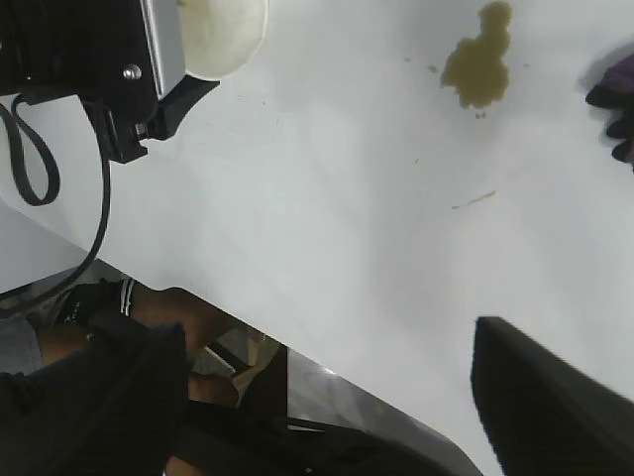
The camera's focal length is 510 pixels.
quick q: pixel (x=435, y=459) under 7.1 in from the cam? No
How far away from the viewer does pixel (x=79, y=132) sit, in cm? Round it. 54 cm, roughly.
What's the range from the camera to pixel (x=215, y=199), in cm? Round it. The camera is 44 cm from pixel (x=215, y=199).
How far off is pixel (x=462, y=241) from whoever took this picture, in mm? Maybe 316 mm.
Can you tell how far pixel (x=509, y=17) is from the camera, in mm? Around 266 mm.
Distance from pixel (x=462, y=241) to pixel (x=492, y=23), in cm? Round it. ~12 cm
